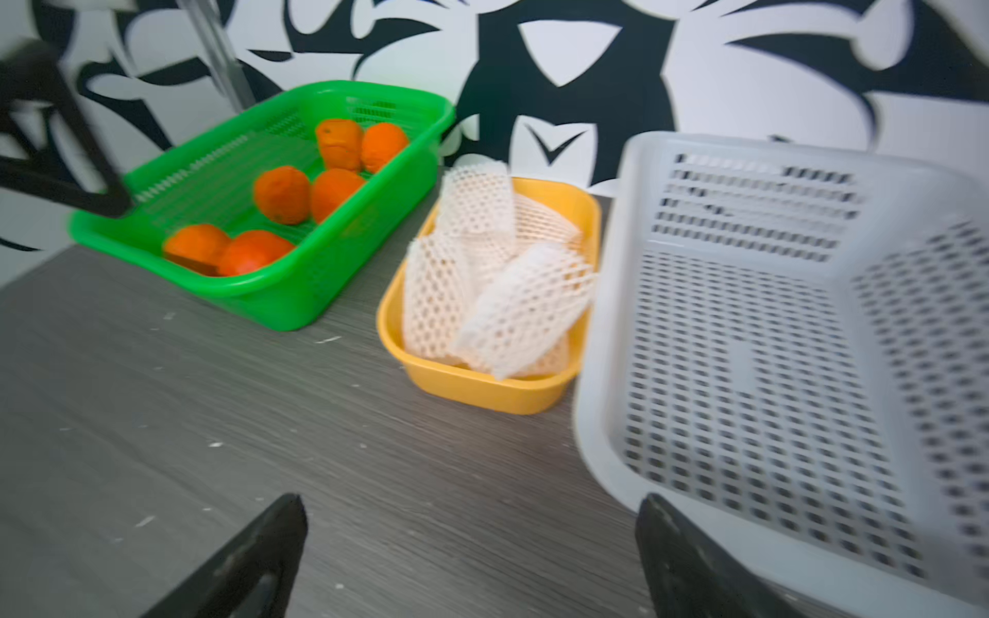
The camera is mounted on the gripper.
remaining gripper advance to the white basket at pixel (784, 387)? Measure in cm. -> 16.5
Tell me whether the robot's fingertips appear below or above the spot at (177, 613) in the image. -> Above.
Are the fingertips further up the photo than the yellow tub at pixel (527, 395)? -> Nope.
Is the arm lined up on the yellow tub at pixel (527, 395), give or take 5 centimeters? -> Nope.
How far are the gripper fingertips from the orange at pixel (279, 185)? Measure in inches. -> 17.1
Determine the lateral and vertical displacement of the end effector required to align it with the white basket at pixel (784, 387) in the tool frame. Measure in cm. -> 24.9 right; 8.8 down
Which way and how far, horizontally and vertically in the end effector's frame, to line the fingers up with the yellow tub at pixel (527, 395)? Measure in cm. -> 3.3 right; 6.5 down
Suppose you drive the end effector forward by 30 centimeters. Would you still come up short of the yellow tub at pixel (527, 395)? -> Nope.
